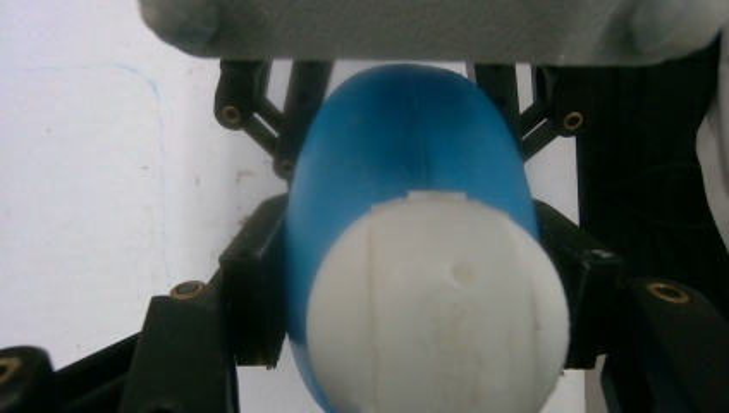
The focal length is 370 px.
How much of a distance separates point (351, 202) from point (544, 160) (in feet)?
0.775

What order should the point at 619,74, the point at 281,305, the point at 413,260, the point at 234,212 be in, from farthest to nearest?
the point at 619,74 → the point at 234,212 → the point at 281,305 → the point at 413,260

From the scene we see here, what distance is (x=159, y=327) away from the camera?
62 millimetres

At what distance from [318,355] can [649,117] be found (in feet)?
1.387

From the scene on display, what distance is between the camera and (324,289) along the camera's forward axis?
6.1 centimetres

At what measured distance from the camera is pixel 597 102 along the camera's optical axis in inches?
14.50

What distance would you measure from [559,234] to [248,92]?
8.8cm

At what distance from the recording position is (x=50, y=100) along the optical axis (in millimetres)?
266

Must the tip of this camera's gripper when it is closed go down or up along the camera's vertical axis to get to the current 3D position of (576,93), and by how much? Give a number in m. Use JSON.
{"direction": "up", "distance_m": 0.037}

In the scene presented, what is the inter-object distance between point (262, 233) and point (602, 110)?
401 millimetres

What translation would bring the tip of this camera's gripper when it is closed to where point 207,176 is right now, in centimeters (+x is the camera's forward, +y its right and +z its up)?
(15.3, -12.2, 2.8)

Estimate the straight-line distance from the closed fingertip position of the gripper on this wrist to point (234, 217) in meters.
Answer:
0.184

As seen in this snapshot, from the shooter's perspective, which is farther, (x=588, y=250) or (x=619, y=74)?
(x=619, y=74)

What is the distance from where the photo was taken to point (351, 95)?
81 mm

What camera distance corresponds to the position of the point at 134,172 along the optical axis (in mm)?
266

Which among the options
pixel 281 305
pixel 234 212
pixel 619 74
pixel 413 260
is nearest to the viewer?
pixel 413 260

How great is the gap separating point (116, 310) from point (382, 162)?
27.9cm

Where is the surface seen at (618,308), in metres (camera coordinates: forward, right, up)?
(0.072, 0.050, -0.020)

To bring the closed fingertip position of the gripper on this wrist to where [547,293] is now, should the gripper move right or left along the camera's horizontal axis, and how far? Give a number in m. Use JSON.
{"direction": "right", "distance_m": 0.018}

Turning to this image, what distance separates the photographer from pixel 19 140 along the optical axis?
0.266 meters

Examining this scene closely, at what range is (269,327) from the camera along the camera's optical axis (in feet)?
0.253

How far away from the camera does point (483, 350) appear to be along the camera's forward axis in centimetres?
5.6

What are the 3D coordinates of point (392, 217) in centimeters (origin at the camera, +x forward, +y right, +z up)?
(6.1, 0.5, -0.2)

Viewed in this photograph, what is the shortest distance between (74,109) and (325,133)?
279 mm

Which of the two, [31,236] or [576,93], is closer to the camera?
[576,93]

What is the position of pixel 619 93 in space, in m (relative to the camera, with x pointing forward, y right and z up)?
(0.361, 0.251, 0.109)

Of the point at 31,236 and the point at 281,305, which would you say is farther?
the point at 31,236
